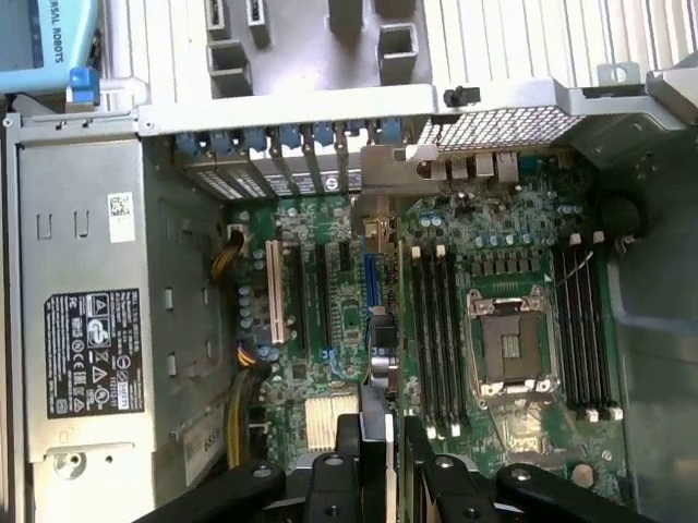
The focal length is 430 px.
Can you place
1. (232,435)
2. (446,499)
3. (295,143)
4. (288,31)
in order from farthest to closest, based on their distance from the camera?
(288,31)
(232,435)
(295,143)
(446,499)

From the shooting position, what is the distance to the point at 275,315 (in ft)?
1.167

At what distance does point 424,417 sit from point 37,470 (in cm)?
26.5

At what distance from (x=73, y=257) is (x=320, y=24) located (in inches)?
12.20

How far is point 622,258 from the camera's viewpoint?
0.355 metres

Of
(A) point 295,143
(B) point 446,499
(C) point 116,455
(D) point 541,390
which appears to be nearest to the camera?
(B) point 446,499

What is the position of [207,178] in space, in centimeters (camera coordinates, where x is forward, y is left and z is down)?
(29.3, 9.6, -6.0)

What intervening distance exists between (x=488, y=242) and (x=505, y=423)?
0.155m

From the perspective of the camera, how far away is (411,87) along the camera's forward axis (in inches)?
8.89

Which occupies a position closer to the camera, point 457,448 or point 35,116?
point 35,116

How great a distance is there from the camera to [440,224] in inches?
14.69

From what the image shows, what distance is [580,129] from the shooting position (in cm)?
29.7

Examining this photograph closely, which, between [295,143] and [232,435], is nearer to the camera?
[295,143]

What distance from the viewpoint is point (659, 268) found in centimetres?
31.1

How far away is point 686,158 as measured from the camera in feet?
0.883

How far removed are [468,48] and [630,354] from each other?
0.312 metres

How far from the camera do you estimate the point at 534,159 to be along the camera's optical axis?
0.369 m

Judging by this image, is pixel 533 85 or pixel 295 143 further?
pixel 295 143

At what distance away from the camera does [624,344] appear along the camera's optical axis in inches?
14.10

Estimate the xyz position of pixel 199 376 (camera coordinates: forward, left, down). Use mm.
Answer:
(287, 100, 74)

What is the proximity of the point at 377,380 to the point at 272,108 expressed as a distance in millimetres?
157

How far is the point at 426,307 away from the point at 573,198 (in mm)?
162

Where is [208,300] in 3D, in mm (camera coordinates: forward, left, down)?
(318, 103, 25)
